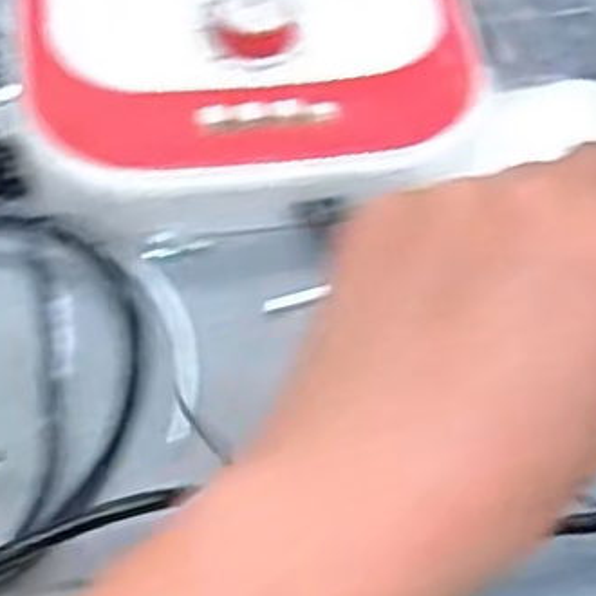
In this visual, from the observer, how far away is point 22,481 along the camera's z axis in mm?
501

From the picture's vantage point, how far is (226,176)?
583 mm

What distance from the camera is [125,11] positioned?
2.015 feet

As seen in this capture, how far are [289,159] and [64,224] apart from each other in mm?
115

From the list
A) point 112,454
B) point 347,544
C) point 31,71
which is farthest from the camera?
point 31,71

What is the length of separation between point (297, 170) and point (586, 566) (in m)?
0.23

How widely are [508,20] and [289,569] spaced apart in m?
0.48

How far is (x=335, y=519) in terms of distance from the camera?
244 millimetres

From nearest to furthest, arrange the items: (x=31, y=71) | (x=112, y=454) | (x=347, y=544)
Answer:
(x=347, y=544), (x=112, y=454), (x=31, y=71)

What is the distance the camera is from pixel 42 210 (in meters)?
0.59

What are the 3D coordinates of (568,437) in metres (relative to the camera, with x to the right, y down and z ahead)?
(0.057, 0.030, 0.251)

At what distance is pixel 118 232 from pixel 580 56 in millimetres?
287

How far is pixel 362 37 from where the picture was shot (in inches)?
24.11

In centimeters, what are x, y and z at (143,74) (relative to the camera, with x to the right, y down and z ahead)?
(-7.9, -11.3, 59.5)

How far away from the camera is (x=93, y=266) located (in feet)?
1.90

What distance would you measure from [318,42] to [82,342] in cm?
19.6

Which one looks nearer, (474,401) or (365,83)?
(474,401)

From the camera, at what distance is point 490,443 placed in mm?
245

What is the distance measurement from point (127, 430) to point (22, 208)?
0.13 metres

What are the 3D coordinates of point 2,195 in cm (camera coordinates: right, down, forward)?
(-14.6, -5.1, 59.3)

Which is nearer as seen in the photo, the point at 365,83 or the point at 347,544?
the point at 347,544

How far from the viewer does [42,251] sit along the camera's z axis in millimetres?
583
